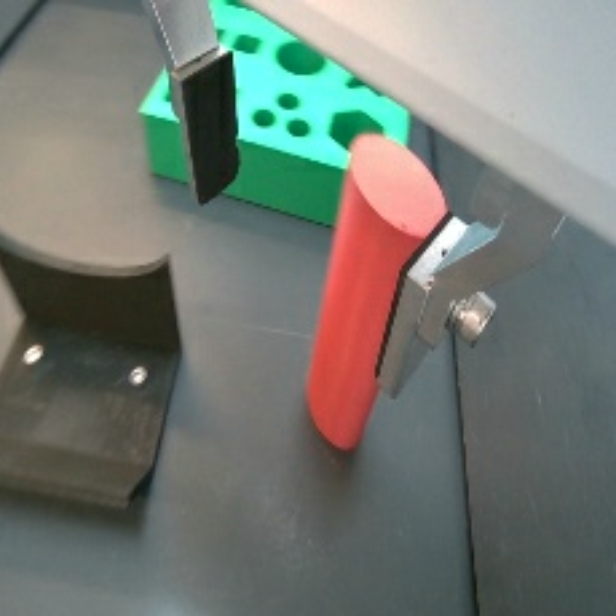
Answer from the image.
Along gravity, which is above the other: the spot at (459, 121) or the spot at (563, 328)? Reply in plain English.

The spot at (459, 121) is higher.

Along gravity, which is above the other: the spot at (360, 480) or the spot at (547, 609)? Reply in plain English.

The spot at (547, 609) is higher.

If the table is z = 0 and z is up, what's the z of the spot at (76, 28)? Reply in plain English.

Its height is 0.0 inches.

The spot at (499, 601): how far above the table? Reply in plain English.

Its height is 0.7 inches.

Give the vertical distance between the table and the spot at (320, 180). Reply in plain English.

Its height is 1.4 inches.

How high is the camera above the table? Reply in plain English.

It's 10.4 inches up.

